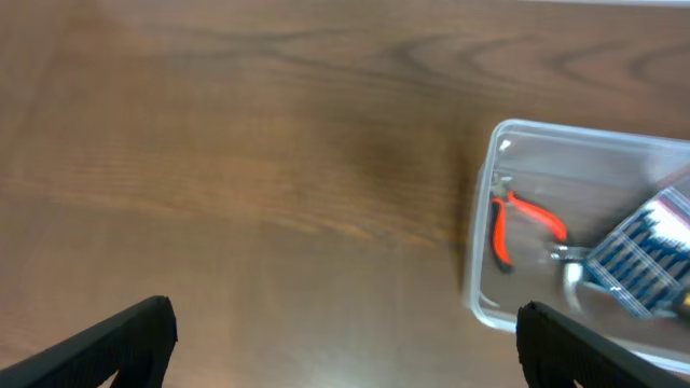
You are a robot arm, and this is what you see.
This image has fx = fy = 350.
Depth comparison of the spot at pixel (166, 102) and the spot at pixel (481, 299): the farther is the spot at pixel (166, 102).
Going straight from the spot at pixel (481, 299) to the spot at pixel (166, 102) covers 47.1cm.
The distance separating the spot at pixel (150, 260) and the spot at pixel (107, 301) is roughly 6.7cm.
